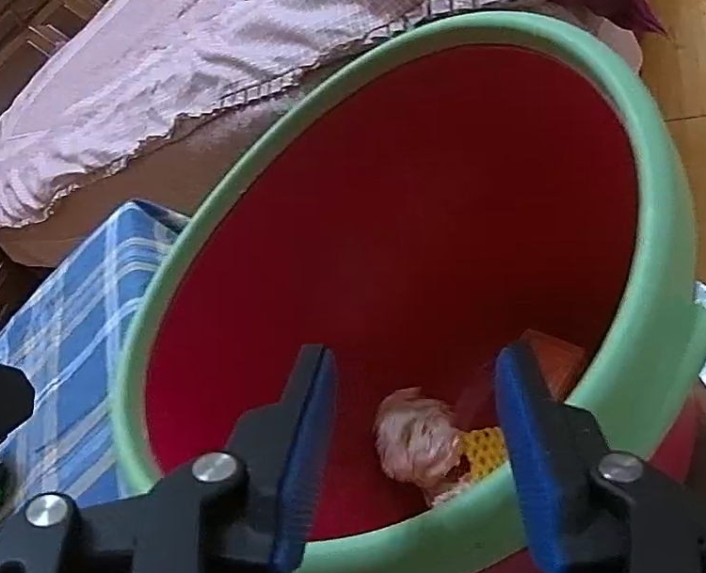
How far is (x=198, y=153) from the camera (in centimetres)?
84.3

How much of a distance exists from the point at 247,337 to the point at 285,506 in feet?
0.774

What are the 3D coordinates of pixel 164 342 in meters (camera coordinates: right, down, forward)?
(-0.090, 0.028, 0.266)

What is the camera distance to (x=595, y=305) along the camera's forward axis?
13.00 inches

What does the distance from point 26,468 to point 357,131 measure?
28.2 centimetres

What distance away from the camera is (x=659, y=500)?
66 millimetres

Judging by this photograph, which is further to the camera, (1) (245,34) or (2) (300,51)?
(1) (245,34)

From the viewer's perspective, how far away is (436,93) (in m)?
0.269

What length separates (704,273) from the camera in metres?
0.697

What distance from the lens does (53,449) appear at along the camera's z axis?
0.965 ft

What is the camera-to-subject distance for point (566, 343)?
0.359 meters

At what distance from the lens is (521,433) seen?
0.092 meters

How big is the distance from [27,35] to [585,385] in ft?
8.397

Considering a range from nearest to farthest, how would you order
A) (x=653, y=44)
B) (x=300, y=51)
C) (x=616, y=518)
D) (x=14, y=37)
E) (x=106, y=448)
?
(x=616, y=518)
(x=106, y=448)
(x=300, y=51)
(x=653, y=44)
(x=14, y=37)

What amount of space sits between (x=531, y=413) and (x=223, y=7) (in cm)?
114.8

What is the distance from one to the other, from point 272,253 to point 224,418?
95mm

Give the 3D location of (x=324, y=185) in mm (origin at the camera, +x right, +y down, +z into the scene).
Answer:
(-16, -55, 313)

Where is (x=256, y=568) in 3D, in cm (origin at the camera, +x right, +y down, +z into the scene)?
(-1.3, 3.7, 6.9)

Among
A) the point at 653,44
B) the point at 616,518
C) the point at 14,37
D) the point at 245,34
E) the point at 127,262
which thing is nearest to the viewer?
the point at 616,518

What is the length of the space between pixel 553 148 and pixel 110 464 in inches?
10.07

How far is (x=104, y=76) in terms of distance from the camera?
1.467 meters

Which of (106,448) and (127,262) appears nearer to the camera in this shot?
(106,448)

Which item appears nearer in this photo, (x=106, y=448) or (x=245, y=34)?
(x=106, y=448)
